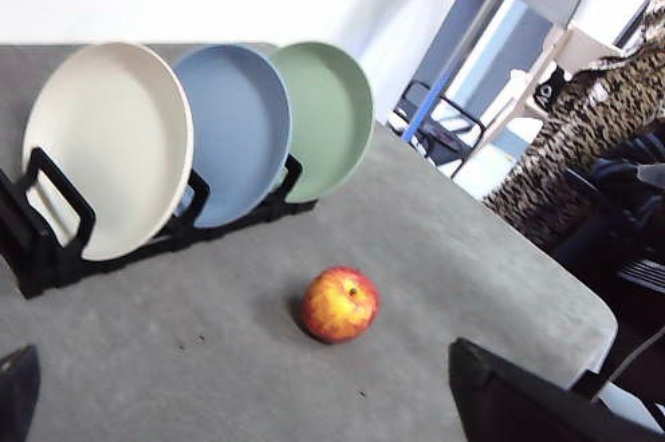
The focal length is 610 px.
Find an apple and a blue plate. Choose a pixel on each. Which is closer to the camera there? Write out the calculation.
Apple: at (341, 299), depth ≈ 59.2 cm
Blue plate: at (233, 87), depth ≈ 66.4 cm
Comparison: 59.2 < 66.4
Closer to the camera: apple
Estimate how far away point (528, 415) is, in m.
0.102
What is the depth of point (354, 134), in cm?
72.3
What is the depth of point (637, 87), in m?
1.507
